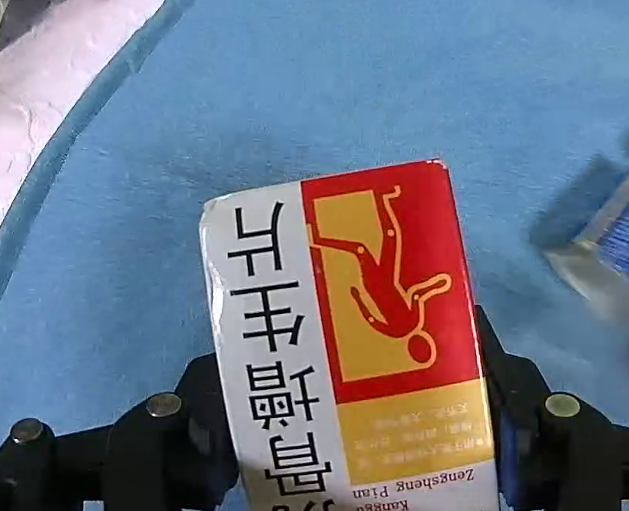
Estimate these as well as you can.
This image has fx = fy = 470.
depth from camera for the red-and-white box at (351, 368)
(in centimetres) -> 8 centimetres.
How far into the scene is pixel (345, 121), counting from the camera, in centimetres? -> 26 centimetres.
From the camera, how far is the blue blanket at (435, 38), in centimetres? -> 29 centimetres.
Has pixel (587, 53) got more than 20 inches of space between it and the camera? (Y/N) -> N.
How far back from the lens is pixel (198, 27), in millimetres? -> 315 millimetres.
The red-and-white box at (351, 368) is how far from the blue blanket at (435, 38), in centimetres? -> 28 centimetres.
